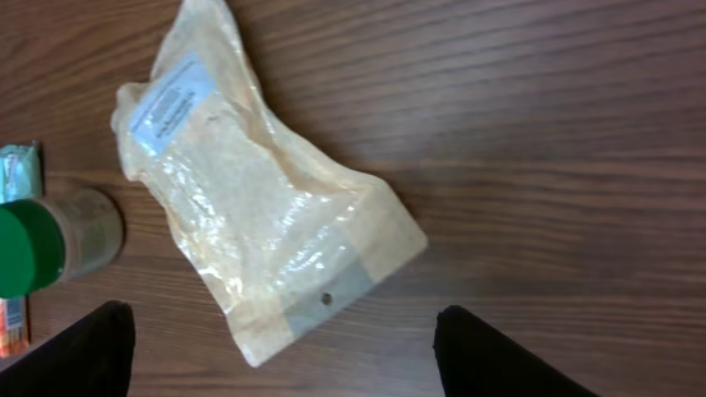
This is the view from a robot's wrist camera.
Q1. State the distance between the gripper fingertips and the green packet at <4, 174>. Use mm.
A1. The gap is 369 mm.

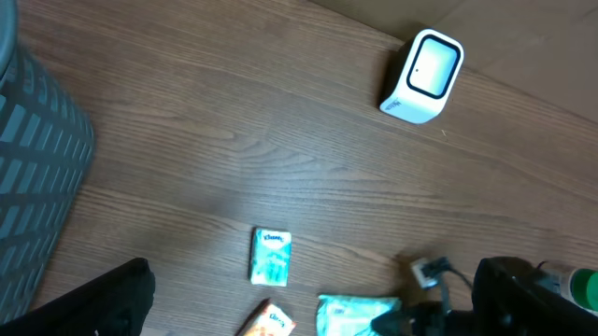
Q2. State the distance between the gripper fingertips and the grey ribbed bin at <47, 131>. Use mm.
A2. The gap is 265 mm.

